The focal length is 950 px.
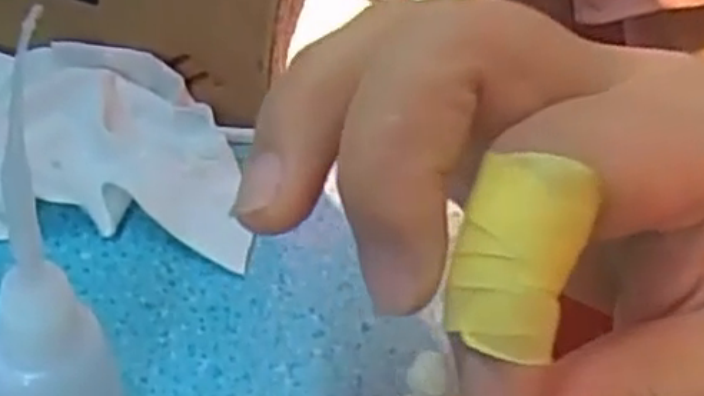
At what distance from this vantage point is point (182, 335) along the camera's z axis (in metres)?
0.255

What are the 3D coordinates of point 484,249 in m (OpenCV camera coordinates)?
(0.019, 0.007, 0.135)

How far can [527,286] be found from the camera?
0.437ft

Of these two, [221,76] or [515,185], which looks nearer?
[515,185]

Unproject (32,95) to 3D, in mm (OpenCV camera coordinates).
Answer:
(-98, -32, 287)

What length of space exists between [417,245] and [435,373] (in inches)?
0.75

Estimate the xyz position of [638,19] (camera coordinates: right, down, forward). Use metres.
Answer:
(0.217, -0.135, 0.746)

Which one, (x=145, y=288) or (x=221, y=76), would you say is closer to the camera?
(x=145, y=288)

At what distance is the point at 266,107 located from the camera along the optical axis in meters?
0.154

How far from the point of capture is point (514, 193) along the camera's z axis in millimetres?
136

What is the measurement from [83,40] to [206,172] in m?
0.056

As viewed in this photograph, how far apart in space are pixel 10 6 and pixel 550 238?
0.210 m

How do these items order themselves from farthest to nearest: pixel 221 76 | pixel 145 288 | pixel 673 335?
pixel 221 76
pixel 145 288
pixel 673 335

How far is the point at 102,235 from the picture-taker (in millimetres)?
273

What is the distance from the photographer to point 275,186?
14.8 centimetres

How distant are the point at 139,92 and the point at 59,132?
3.0 cm

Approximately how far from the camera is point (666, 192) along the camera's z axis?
143mm

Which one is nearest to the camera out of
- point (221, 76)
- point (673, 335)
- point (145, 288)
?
point (673, 335)

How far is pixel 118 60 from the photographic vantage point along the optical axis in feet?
0.968

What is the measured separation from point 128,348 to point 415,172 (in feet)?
0.451

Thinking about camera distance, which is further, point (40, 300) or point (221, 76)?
point (221, 76)

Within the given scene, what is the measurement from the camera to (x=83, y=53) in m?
0.292
